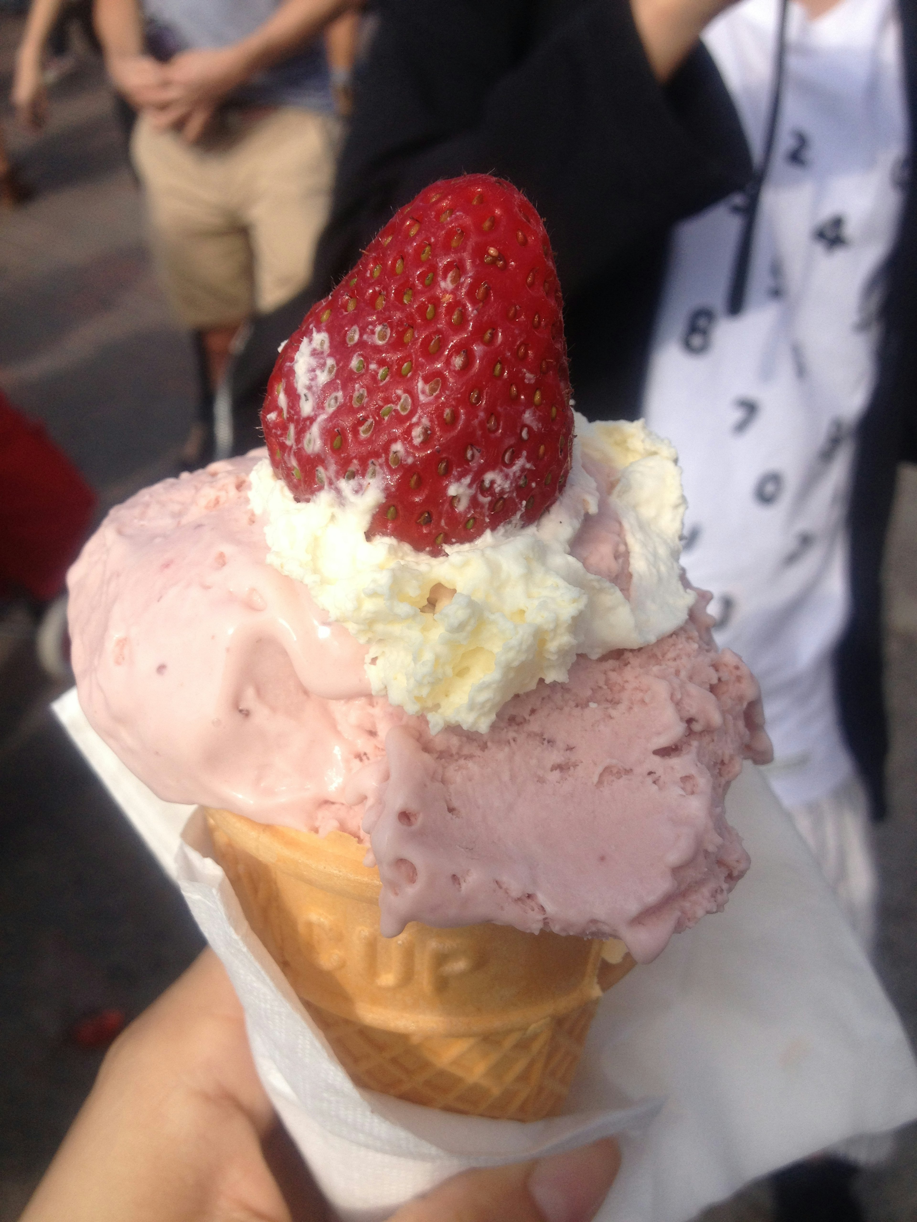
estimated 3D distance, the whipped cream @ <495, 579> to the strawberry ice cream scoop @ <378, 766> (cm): 2.7
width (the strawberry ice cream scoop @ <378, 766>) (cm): 8.9
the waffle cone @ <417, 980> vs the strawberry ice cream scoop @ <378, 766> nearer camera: strawberry ice cream scoop
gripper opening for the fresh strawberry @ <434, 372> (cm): 4.4
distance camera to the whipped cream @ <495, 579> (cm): 14.2
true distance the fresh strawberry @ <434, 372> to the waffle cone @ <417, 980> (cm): 8.4
